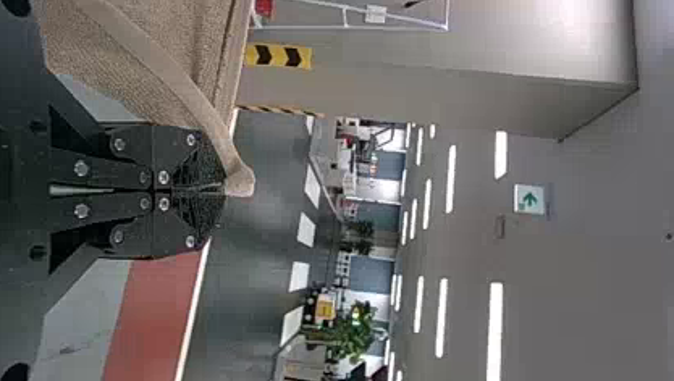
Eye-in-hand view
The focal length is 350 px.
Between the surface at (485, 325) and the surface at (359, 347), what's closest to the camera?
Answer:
the surface at (485, 325)
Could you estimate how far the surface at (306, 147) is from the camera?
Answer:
6.44 m
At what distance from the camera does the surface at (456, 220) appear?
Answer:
5.62 m
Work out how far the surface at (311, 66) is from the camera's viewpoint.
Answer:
2.21 m
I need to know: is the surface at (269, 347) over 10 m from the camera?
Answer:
no
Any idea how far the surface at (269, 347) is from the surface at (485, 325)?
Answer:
3.20 m
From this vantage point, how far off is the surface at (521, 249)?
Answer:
3.18 m
